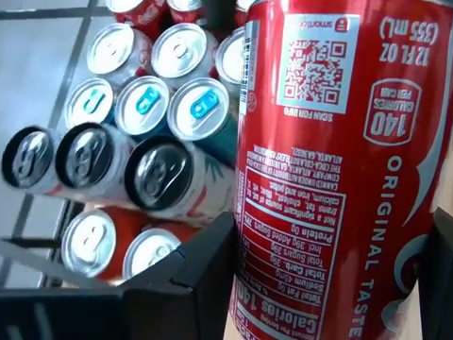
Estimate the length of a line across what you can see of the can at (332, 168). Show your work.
Physical size ≈ 5.1 cm
Opposite edges: (237, 163), (440, 174)
Size in pixels = √((440 − 237)² + (174 − 163)²) = 203 px
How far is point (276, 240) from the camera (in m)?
0.082
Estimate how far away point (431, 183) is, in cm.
7.2
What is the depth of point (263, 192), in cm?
7.7
